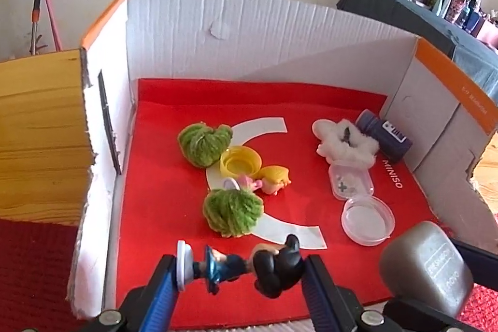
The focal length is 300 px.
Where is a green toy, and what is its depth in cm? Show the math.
Position in the image: (201, 142)
Edge pixels: (178, 142), (227, 147)
Span in the image = √((227 - 178)² + (147 - 142)²) = 49 px
Real span ≈ 3.6 cm
Distance = focal length · real span / span in the image = 300 · 3.6 / 49 = 22.0 cm
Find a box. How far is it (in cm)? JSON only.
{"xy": [177, 33], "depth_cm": 21.4}
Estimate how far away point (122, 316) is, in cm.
7.5
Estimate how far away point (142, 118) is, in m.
0.244
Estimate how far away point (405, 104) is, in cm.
26.8
